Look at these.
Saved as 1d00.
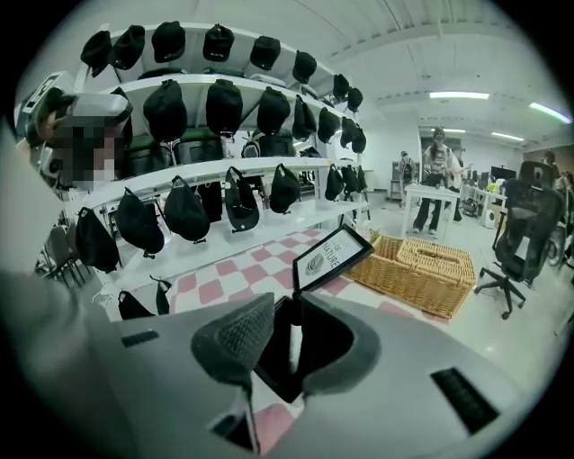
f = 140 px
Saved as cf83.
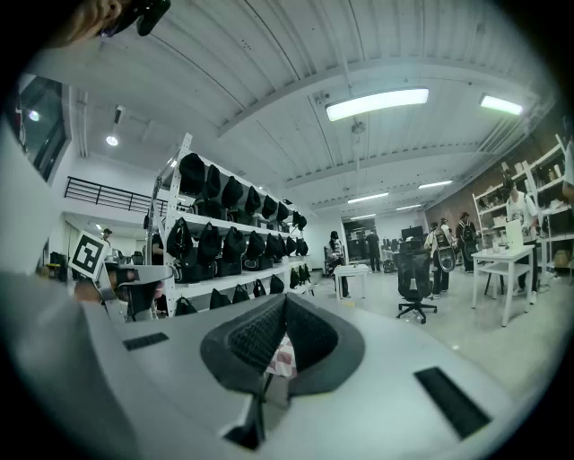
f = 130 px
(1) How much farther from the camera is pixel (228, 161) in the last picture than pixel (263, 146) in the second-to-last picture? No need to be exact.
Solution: 151 cm.
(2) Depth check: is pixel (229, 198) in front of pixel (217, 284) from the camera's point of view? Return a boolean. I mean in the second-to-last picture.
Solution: False
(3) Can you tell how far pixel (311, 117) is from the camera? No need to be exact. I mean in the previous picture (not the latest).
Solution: Approximately 62 cm.
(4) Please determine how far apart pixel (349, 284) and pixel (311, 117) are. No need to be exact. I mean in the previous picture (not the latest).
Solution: Approximately 83 cm.
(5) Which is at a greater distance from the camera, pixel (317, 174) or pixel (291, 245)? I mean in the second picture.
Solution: Pixel (317, 174).
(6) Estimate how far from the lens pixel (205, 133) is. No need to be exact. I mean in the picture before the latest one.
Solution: Approximately 55 cm.
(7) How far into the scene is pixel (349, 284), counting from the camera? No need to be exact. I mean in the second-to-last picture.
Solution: Approximately 31 cm.
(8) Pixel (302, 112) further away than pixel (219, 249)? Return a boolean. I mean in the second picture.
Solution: True
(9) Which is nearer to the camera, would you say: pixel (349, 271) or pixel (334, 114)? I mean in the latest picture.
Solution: Pixel (334, 114).
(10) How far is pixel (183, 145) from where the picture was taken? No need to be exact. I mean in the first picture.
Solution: Approximately 51 cm.
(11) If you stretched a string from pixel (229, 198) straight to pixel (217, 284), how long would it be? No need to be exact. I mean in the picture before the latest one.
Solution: Approximately 32 cm.
